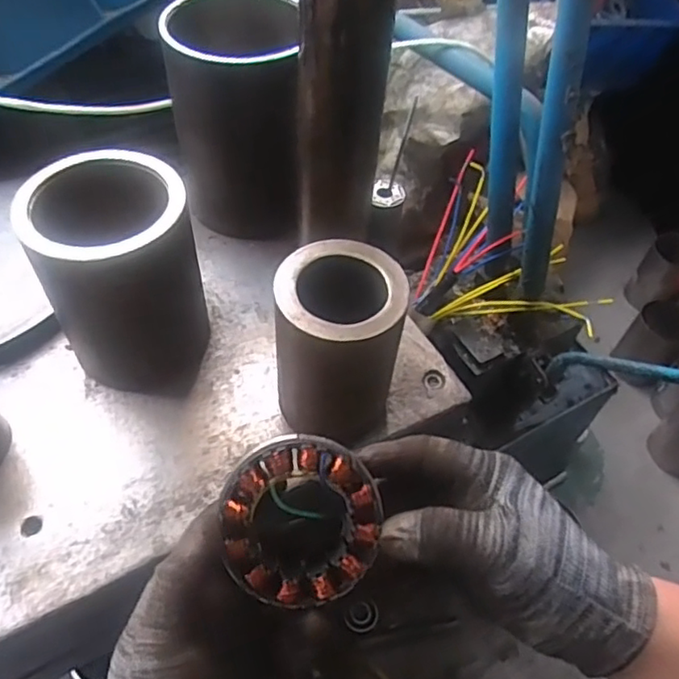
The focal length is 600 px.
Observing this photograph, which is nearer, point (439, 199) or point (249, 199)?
point (249, 199)

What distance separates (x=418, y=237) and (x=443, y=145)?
4.30 inches

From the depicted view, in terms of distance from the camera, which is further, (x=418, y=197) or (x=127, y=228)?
(x=418, y=197)

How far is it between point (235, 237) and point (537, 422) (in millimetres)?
420

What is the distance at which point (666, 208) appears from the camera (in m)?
1.334

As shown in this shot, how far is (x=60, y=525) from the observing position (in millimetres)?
422

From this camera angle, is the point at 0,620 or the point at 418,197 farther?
the point at 418,197

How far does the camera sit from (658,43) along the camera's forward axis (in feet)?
3.619

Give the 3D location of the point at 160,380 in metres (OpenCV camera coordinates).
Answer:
(-0.145, 0.033, 0.489)

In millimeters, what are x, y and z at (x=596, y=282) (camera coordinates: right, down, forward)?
(532, -118, 1253)

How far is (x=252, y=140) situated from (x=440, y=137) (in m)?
0.277

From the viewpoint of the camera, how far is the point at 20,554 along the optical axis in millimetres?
408

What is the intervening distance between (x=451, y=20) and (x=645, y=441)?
72.3 centimetres

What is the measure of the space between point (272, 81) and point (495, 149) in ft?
0.740

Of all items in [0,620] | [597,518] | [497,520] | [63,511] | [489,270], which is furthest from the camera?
[597,518]

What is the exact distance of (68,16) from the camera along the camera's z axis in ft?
1.887

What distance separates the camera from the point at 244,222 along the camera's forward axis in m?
0.581

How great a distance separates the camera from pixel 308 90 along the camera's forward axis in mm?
436

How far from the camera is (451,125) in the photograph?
0.694 m

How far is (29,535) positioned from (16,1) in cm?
47.8

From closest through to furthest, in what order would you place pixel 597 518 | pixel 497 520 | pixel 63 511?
pixel 497 520 → pixel 63 511 → pixel 597 518

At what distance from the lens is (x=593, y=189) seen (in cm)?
125.4

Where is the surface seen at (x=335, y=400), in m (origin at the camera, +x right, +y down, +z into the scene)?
(-0.003, 0.047, 0.466)
